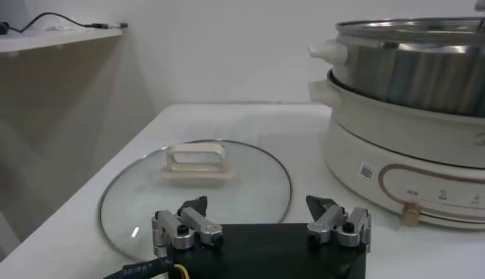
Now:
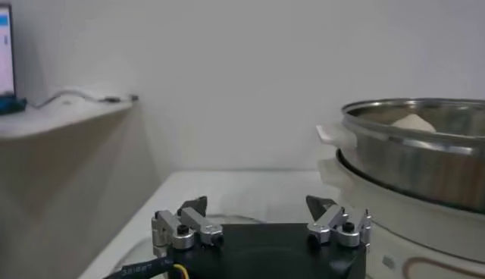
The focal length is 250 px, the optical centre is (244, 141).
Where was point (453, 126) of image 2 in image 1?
hidden
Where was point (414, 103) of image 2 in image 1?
[419, 24]
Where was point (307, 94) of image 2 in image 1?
[307, 21]
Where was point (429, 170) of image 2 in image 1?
[419, 74]
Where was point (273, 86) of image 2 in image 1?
[271, 11]
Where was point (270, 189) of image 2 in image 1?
[264, 121]
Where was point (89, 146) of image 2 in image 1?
[82, 78]
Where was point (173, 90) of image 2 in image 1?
[164, 16]
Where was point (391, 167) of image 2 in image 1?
[381, 76]
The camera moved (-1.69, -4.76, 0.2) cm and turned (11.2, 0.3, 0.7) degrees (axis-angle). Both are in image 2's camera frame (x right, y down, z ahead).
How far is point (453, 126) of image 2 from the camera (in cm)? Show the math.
Match in image 1: hidden, so can't triangulate
Depth ≈ 43.2 cm
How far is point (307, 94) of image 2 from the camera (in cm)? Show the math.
Match in image 1: (307, 21)
Lens distortion: small
Without the rotation = (307, 21) rotated by (-11.2, -0.3, -0.7) degrees = (300, 76)
Parallax in y = 76 − 94 = -18 px
Pixels from centre = 76 − 141 = -65 px
Depth = (focal length × move down − pixels from centre × move ahead) / parallax = (250 × (-4.76) − (-65) × 0.2) / (-18) = (-1190 − (-13)) / (-18) = -1177 / (-18) = 65.4 cm
